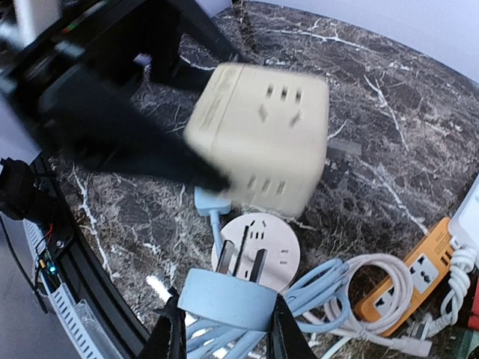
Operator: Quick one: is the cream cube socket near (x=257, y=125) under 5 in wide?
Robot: yep
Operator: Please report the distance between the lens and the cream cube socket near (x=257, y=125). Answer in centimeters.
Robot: 9.8
